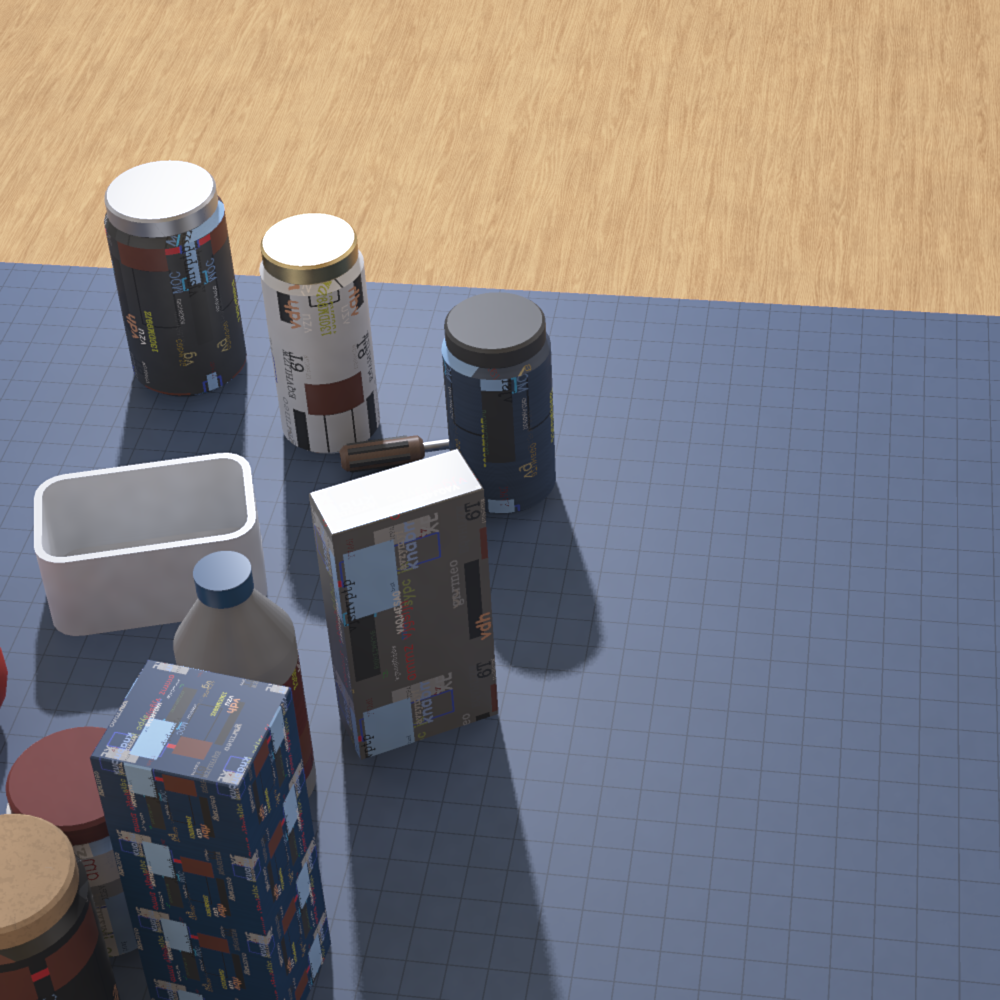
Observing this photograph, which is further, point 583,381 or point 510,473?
point 583,381

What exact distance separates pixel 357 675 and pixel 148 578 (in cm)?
17.9

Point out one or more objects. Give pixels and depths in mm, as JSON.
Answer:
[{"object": "box", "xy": [407, 601], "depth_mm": 1161}]

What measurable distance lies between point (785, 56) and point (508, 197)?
1.767 ft

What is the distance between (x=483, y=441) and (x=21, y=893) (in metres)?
0.451

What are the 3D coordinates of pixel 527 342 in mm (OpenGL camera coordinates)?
(17, 95, -1294)

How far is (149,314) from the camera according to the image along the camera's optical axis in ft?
4.706

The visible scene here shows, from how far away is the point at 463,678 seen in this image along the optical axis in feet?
3.986

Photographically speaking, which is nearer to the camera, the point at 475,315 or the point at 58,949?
the point at 58,949

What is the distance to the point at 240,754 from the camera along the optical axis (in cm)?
96.9

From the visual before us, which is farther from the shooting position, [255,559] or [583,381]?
[583,381]

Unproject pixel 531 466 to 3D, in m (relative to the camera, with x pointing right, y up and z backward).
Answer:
(0.020, 0.021, -1.351)

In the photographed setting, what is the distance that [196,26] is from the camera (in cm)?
332.8

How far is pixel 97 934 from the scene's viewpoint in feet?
3.420

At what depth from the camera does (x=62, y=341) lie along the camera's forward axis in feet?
5.052

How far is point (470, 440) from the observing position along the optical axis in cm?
133.7

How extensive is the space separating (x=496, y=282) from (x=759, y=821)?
1.672 meters

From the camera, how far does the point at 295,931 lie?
1.065m
